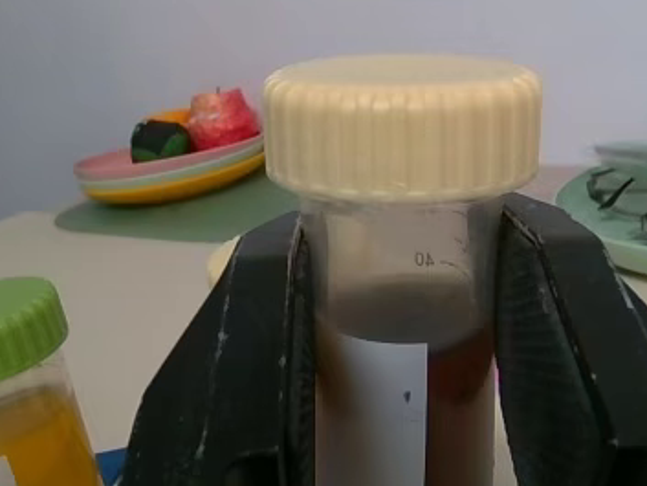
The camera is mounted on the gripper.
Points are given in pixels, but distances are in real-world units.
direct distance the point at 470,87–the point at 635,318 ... 27mm
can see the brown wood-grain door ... no
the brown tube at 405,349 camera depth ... 85mm
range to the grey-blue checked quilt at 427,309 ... no grey-blue checked quilt visible
